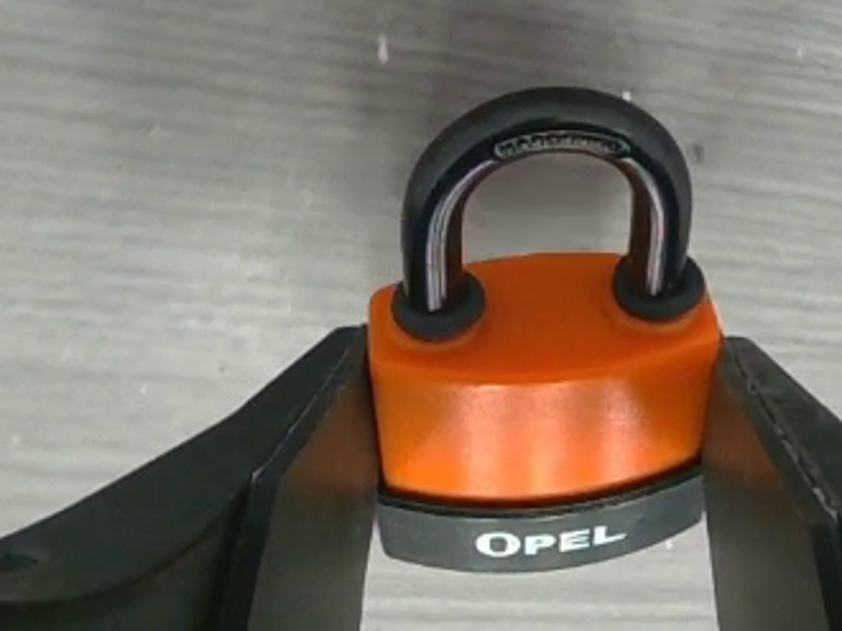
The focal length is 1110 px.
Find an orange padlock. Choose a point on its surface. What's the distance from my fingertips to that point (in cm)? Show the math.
Where the fingertips would meet: at (530, 361), depth ≈ 14.9 cm
Orange padlock: at (544, 404), depth ≈ 12.8 cm
Ahead = object depth − fingertip depth = 12.8 − 14.9 = -2.1 cm
Right of the fingertips ≈ 0.2 cm
Down from the fingertips ≈ 0.2 cm
Total distance = √(ahead² + right² + down²) = √((-2.1)² + 0.2² + 0.2²) = 2.1 cm
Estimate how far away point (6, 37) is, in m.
0.14
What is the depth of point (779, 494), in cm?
9.3
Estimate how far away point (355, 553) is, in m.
0.13
